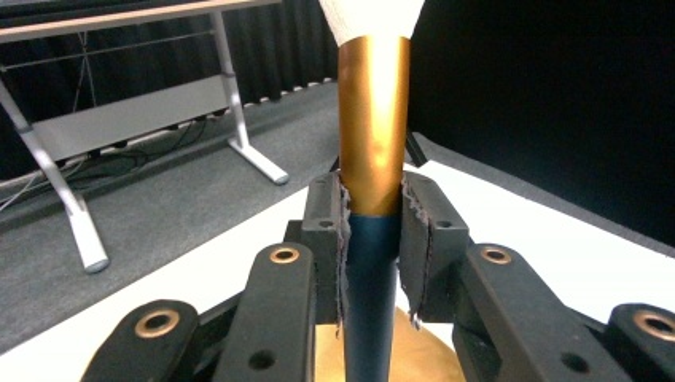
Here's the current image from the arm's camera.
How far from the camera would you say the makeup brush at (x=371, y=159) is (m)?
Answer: about 0.09 metres
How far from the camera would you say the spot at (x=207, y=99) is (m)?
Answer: about 1.54 metres
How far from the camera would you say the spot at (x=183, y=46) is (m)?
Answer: about 1.71 metres
